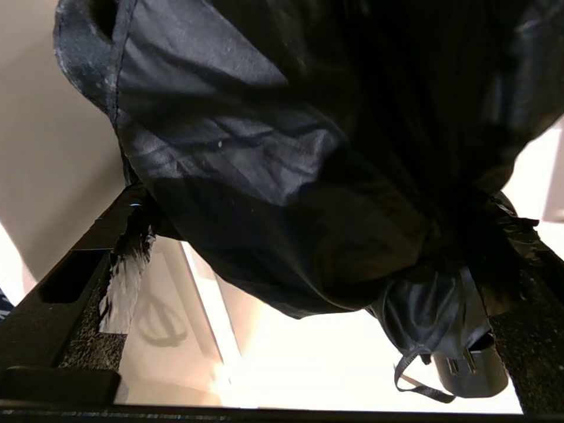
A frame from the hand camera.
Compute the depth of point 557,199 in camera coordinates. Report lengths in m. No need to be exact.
In this image, the depth of point 557,199 is roughly 0.18 meters.

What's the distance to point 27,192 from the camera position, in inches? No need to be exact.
Measured from the camera, point 27,192 is 4 inches away.

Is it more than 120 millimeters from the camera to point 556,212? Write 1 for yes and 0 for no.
1

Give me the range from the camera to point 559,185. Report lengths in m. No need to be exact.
Looking through the camera, point 559,185 is about 0.17 meters away.

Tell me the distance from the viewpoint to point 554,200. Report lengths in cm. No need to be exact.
Point 554,200 appears at a camera distance of 18 centimeters.

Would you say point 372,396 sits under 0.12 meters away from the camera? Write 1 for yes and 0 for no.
0

